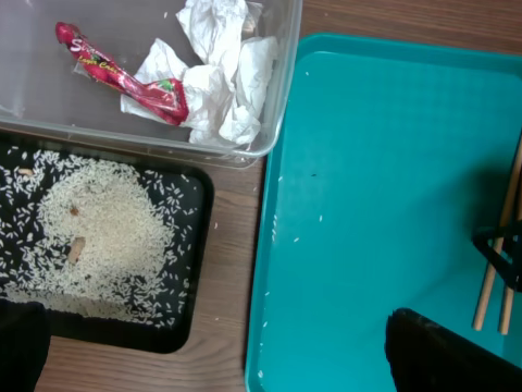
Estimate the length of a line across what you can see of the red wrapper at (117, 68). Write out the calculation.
True span ~ 13.5 cm
Edges: (56, 31), (188, 111)
Span in the image = sqrt((188 - 56)**2 + (111 - 31)**2) = 154 px
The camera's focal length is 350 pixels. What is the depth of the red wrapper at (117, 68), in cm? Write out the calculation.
Depth = focal length * true span / span in the image = 350 * 13.5 / 154 = 30.7 cm
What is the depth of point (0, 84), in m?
0.371
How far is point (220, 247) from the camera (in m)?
0.384
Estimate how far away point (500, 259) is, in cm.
34.2
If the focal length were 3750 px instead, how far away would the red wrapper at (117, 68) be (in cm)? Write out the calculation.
Depth = focal length * true span / span in the image = 3750 * 13.5 / 154 = 328.7 cm
